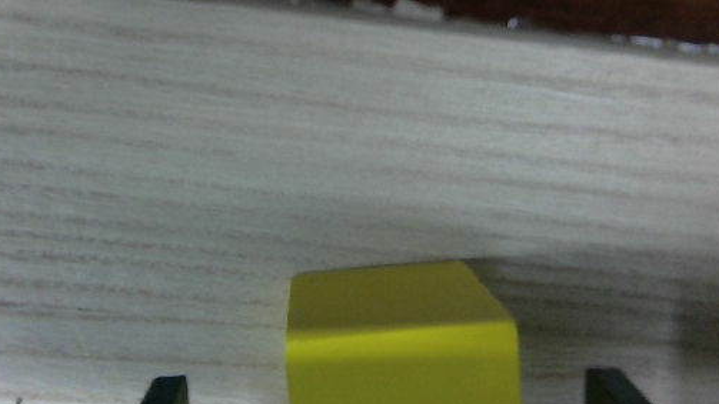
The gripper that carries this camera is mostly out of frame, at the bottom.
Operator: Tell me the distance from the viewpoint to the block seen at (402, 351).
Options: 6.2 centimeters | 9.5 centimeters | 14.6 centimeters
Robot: 14.6 centimeters
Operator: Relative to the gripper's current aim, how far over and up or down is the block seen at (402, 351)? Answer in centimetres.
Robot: right 0.3 centimeters and up 1.5 centimeters
